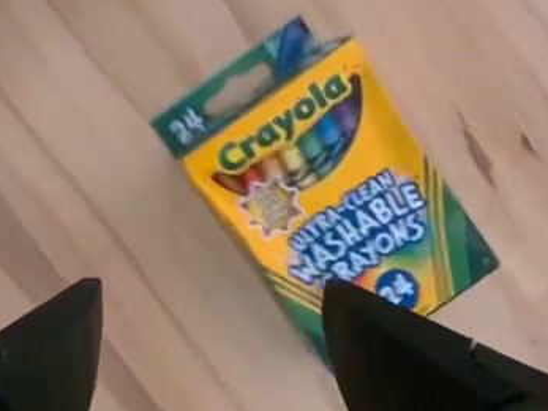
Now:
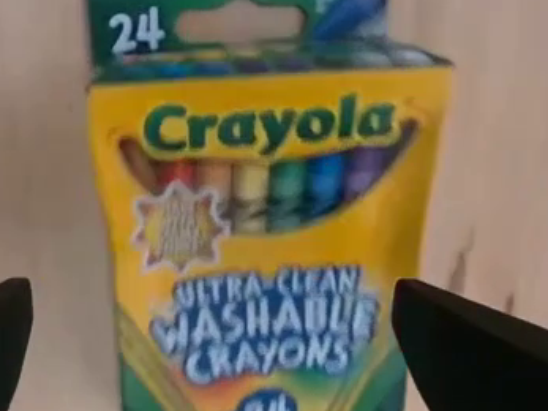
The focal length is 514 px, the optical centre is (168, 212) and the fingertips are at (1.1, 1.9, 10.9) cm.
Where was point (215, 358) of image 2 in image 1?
[339, 271]
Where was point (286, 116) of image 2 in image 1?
[286, 113]
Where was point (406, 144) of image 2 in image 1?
[360, 88]
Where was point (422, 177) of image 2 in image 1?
[382, 99]
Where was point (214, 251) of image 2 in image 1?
[298, 207]
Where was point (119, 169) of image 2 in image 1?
[220, 191]
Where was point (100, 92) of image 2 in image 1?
[188, 157]
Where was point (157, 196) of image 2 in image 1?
[247, 195]
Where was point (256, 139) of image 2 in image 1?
[279, 134]
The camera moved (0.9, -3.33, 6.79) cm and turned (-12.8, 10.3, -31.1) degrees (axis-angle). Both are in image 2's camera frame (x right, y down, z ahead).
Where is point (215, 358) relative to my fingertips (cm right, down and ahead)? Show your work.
Same point in image 1: (339, 271)
Lens distortion: small
Corrected for the turn = (339, 271) rotated by (12.8, -10.3, 31.1) degrees = (221, 213)
Disparity in y = 213 - 358 = -145 px
Pixels from centre = 213 - 212 = 1 px
Depth = (focal length * move down - pixels from centre * move ahead) / disparity = (514 * (-3.33) - 1 * 6.79) / (-145) = (-1711.62 - 6.79) / (-145) = -1718.41 / (-145) = 11.9 cm
Right of the camera = (x - centre x) * depth / focal length = (215 - 168) * 11.9 / 514 = 1.1 cm
Down from the camera = (y - centre y) * depth / focal length = (358 - 212) * 11.9 / 514 = 3.4 cm
Offset = (right, down, depth) - fingertips = (1.1, 3.4, 11.9) - (1.1, 1.9, 10.9) = (0.0, 1.5, 1.0) cm
Between the fingers? maybe
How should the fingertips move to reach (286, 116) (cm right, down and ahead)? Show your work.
Same point in image 1: (286, 113)
Lens distortion: small
Corrected for the turn = (286, 113) rotated by (12.8, -10.3, 31.1) degrees = (265, 52)
Disparity in y = 52 - 116 = -64 px
Pixels from centre = 52 - 212 = -160 px
Depth = (focal length * move down - pixels from centre * move ahead) / disparity = (514 * (-3.33) - (-160) * 6.79) / (-64) = (-1711.62 - (-1086.4)) / (-64) = -625.22 / (-64) = 9.8 cm
Right of the camera = (x - centre x) * depth / focal length = (286 - 168) * 9.8 / 514 = 2.2 cm
Down from the camera = (y - centre y) * depth / focal length = (116 - 212) * 9.8 / 514 = -1.8 cm
Offset = (right, down, depth) - fingertips = (2.2, -1.8, 9.8) - (1.1, 1.9, 10.9) = (1.1, -3.7, -1.1) cm
Between the fingers? no
